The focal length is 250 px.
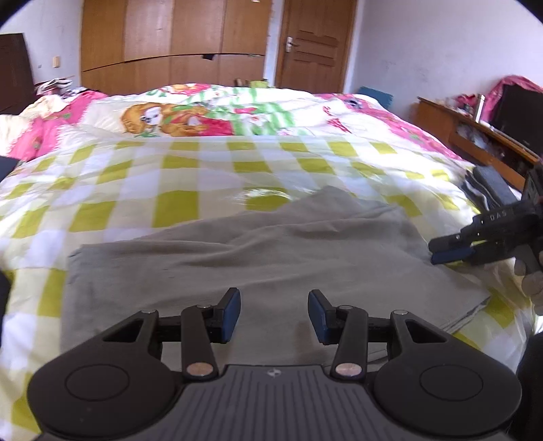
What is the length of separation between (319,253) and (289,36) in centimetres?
286.7

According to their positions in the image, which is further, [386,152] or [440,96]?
[440,96]

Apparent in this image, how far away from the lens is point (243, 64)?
1.836 meters

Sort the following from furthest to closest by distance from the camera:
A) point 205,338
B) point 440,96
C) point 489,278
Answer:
1. point 440,96
2. point 489,278
3. point 205,338

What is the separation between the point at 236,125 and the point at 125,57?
1.869 meters

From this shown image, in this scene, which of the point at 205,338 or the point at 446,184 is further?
the point at 446,184

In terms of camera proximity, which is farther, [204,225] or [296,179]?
[296,179]

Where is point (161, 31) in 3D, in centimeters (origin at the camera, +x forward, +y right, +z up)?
(140.0, -90.1, 163.7)

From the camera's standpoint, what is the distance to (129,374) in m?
0.051

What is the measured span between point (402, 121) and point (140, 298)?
1232 mm

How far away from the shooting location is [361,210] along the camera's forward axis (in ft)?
0.995

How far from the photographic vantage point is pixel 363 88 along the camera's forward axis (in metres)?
2.409

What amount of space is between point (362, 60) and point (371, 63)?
17.6cm

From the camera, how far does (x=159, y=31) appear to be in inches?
54.78

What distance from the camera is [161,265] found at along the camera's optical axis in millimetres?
202

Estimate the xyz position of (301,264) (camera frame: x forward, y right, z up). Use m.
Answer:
(0.227, 0.025, -0.027)

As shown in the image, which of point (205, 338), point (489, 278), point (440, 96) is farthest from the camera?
point (440, 96)

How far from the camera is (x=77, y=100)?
0.742m

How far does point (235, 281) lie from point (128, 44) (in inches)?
89.69

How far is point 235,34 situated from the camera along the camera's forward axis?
1.616 meters

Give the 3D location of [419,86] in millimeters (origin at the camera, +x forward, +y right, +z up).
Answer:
(1729, 1317, 1338)

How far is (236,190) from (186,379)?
0.914 feet

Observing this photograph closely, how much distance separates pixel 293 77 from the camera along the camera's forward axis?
2471 millimetres
